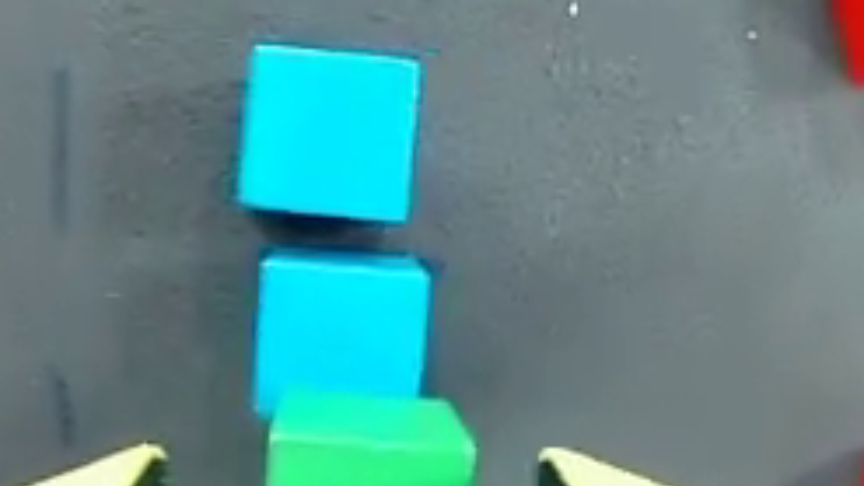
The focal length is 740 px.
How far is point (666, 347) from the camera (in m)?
0.163
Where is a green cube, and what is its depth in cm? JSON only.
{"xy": [365, 473], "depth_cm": 10.3}
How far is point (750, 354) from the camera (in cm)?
16.4
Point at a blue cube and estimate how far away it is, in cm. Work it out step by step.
Position in the image: (327, 113)
Endpoints: (247, 126), (414, 140)
Apparent size = sqrt((414 - 247)^2 + (140 - 126)^2) = 168 px
Physical size ≈ 3.0 cm
Depth = focal length * physical size / apparent size = 740 * 3.0 / 168 = 13.2 cm
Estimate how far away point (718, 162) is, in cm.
16.5
